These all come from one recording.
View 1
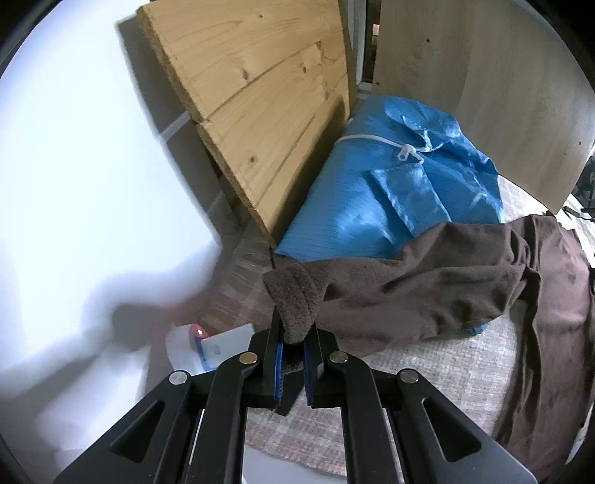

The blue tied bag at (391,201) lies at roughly 21.2 centimeters from the camera.
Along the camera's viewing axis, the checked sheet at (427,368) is 19.2 centimeters out.
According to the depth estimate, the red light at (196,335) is 18.2 centimeters from the camera.
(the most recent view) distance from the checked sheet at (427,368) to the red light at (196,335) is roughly 24.0 centimeters
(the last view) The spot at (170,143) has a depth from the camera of 13.9 centimeters.
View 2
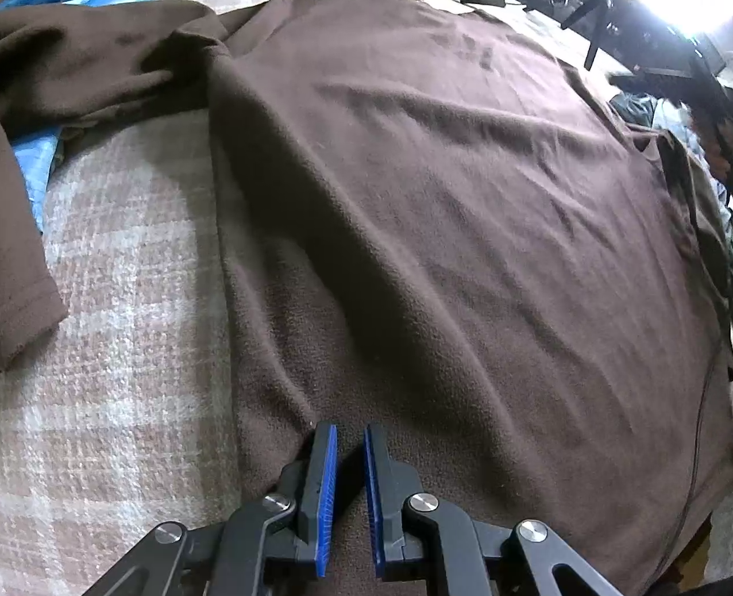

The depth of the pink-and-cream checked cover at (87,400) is 9.6 centimeters.
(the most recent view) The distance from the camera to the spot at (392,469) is 8.8 centimeters.
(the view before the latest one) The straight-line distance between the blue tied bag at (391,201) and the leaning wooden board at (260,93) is 16.1 centimeters.
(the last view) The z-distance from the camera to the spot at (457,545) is 5.8 centimeters.
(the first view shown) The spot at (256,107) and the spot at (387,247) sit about 16.9 centimeters from each other.
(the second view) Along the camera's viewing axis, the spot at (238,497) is 9.9 centimeters out.
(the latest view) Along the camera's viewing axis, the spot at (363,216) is 14.4 centimeters out.
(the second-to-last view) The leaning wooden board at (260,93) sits 15.5 centimeters from the camera.
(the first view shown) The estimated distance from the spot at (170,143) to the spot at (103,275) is 10.8 centimeters.
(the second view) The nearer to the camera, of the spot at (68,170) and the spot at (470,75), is the spot at (68,170).
